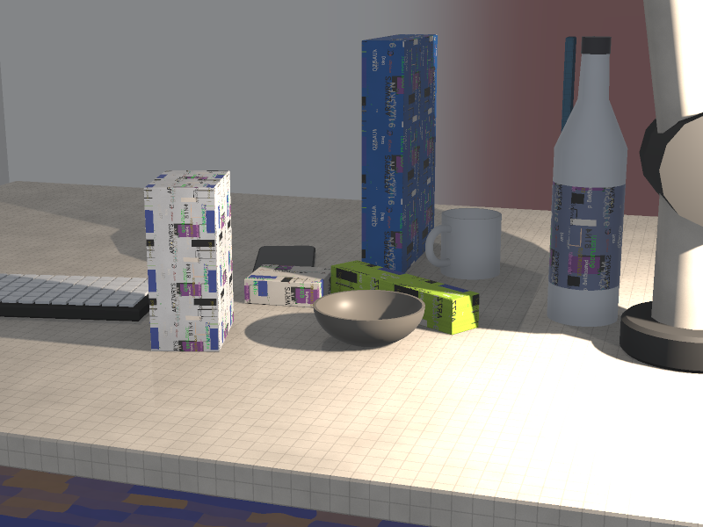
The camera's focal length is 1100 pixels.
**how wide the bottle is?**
2.9 in

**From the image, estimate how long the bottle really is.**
11.9 in

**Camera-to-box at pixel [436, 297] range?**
45.3 in

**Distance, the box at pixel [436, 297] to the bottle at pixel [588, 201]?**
7.3 in

